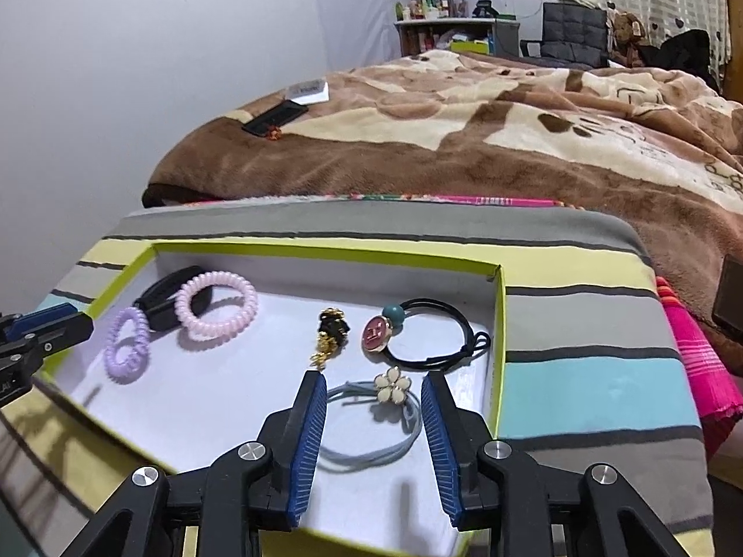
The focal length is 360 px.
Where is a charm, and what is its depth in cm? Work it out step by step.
Location: (391, 386)
Endpoints: (373, 382), (409, 388)
Span in the image = √((409 - 373)² + (388 - 382)²) = 36 px
Physical span ≈ 1.7 cm
Distance from the camera = focal length · physical span / span in the image = 360 · 1.7 / 36 = 17.0 cm
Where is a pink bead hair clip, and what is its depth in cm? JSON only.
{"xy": [205, 331], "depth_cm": 20.9}
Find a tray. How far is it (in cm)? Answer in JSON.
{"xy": [199, 399], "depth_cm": 18.3}
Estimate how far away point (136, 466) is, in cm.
15.2
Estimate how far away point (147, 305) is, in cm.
23.0
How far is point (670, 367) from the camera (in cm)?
14.8
